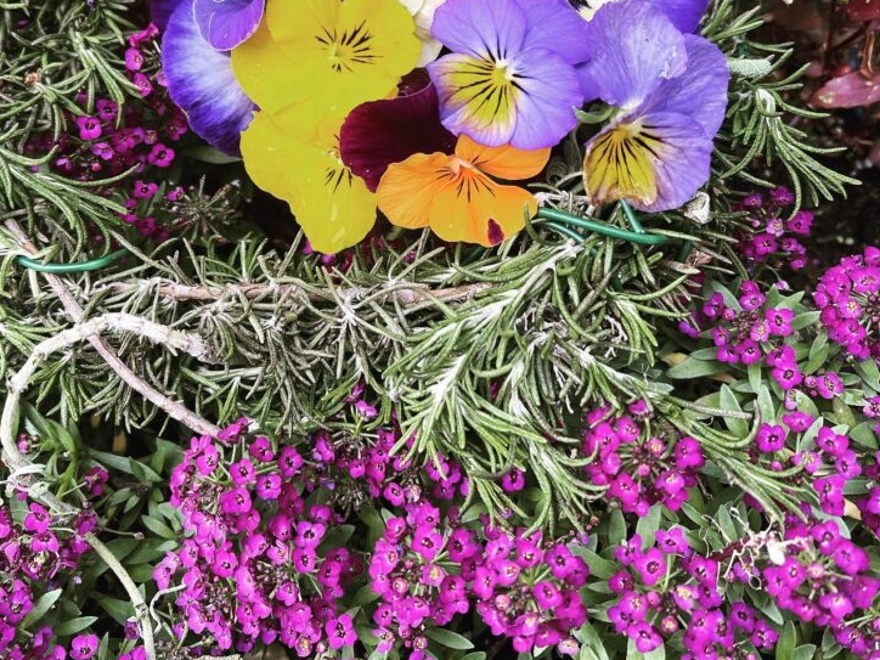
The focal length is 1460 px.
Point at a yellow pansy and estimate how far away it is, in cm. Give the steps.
Location: (326, 51)
Edges: (233, 68), (413, 30)
Size in the image = sqrt((413 - 233)^2 + (68 - 30)^2) = 184 px
Physical size ≈ 4.3 cm
Depth = focal length * physical size / size in the image = 1460 * 4.3 / 184 = 34.1 cm
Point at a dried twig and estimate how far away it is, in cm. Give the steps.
Location: (111, 354)
Edges: (6, 221), (210, 435)
Size in the image = sqrt((210 - 6)^2 + (435 - 221)^2) = 296 px
Physical size ≈ 6.6 cm
Depth = focal length * physical size / size in the image = 1460 * 6.6 / 296 = 32.6 cm
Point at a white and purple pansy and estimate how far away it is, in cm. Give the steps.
Location: (649, 106)
Edges: (647, 4), (654, 208)
Size in the image = sqrt((654 - 647)^2 + (208 - 4)^2) = 204 px
Physical size ≈ 4.6 cm
Depth = focal length * physical size / size in the image = 1460 * 4.6 / 204 = 32.9 cm
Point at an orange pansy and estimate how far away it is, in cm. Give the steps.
Location: (462, 192)
Edges: (376, 198), (540, 170)
Size in the image = sqrt((540 - 376)^2 + (198 - 170)^2) = 166 px
Physical size ≈ 3.8 cm
Depth = focal length * physical size / size in the image = 1460 * 3.8 / 166 = 33.4 cm
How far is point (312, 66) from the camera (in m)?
0.344
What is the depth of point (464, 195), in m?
0.335
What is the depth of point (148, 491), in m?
0.352
